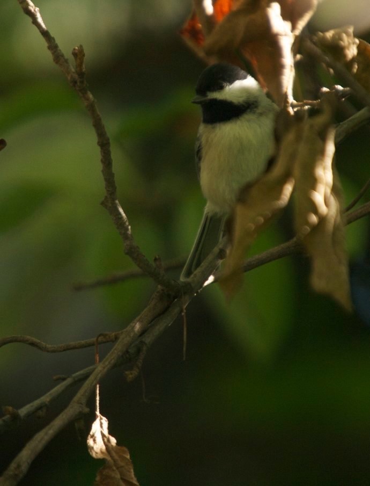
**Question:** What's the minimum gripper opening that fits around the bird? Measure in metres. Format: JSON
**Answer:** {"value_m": 0.040}

